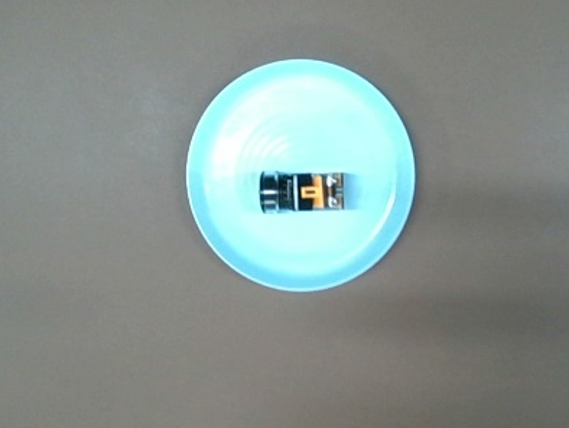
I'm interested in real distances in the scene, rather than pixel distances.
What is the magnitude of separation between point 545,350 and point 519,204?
0.130 meters

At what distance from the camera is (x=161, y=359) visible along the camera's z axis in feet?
1.640

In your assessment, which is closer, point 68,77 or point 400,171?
point 400,171

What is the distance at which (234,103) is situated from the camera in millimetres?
465

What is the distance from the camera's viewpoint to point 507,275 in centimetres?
46.5

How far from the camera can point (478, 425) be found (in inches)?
18.78

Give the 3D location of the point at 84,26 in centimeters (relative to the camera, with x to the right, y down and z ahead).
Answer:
(-16.4, -15.3, 48.4)

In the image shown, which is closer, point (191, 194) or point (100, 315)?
point (191, 194)

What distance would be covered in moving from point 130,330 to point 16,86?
0.751ft

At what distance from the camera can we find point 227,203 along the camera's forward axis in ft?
1.561

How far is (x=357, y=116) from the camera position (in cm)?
45.9

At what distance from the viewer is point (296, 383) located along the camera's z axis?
49.0 centimetres

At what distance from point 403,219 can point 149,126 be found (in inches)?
8.89

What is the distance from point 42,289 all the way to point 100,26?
0.232m

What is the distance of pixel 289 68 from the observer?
457 millimetres

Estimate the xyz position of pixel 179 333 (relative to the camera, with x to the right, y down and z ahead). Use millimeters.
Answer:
(-93, 107, 496)

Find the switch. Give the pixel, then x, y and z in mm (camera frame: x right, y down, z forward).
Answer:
(305, 193), at (17, -16, 441)
